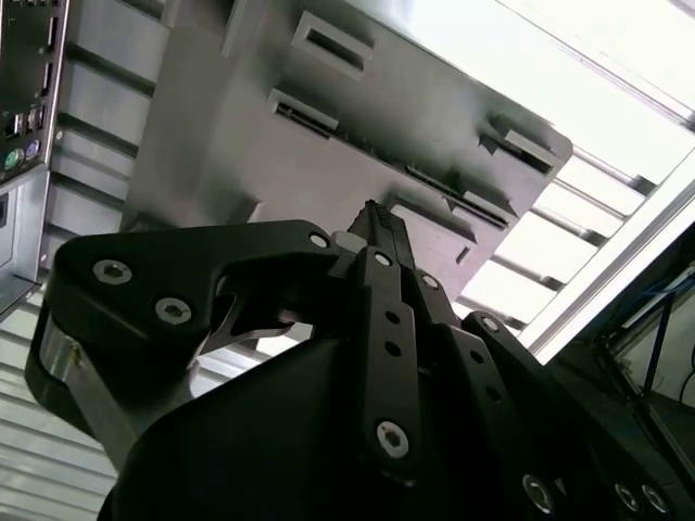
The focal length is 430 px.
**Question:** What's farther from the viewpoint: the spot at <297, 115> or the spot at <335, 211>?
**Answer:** The spot at <335, 211>.

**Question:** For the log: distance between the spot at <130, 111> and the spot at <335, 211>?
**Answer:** 12.8 cm.

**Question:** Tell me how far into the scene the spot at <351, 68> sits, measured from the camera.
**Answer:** 19.5 cm.

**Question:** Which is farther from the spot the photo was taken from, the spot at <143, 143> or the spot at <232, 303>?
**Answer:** The spot at <143, 143>.

